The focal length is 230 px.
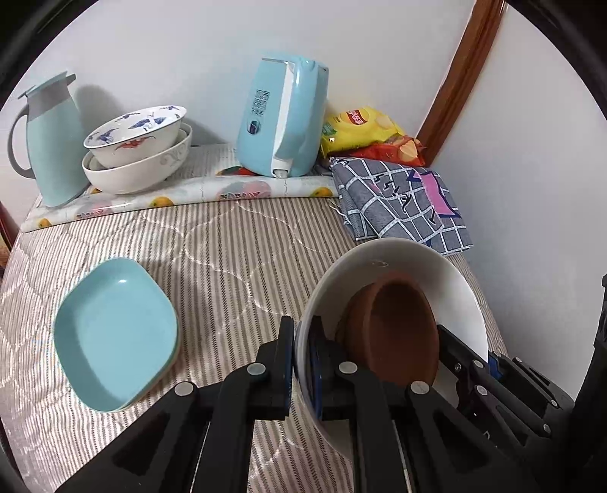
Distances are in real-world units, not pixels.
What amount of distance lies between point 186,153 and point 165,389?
32.1 centimetres

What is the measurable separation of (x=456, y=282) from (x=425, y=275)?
0.071 ft

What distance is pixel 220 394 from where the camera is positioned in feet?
0.21

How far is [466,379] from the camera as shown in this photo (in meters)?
0.09

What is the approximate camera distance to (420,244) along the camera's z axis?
0.12 m

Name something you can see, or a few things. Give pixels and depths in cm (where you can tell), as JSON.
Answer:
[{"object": "blue kettle", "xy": [282, 117]}, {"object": "folded checked cloth", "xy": [401, 200], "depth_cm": 35.8}, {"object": "blue jug", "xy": [52, 137]}]

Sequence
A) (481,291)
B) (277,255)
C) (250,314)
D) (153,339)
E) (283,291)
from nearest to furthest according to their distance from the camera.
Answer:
(153,339) → (250,314) → (283,291) → (277,255) → (481,291)

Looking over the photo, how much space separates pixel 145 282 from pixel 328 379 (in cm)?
20.7

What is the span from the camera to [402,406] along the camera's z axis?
6.4 centimetres

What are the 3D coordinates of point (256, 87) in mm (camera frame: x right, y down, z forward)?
(-65, -264, 273)

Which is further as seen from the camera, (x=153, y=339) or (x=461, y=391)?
(x=153, y=339)

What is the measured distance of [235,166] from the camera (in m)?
0.38

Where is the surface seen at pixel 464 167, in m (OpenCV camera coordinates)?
(0.426, -0.249, 0.457)

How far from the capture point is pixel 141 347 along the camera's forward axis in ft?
0.59

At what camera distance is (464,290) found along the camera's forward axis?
122 mm

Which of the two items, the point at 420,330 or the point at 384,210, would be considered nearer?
the point at 420,330

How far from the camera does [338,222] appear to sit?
356 millimetres

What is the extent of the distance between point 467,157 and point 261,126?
510 millimetres
